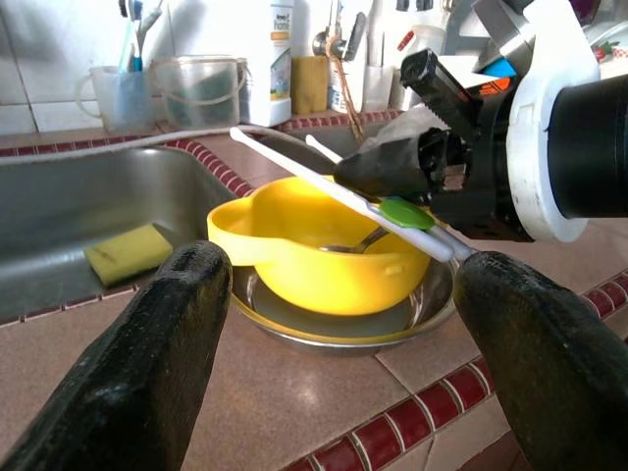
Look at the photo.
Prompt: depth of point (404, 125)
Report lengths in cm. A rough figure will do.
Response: about 68 cm

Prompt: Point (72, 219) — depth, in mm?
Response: about 511 mm

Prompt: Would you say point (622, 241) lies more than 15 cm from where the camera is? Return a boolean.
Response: true

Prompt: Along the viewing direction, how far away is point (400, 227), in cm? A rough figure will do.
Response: about 18 cm

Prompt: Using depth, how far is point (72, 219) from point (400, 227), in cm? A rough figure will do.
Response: about 48 cm

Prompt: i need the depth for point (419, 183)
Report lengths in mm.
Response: about 174 mm

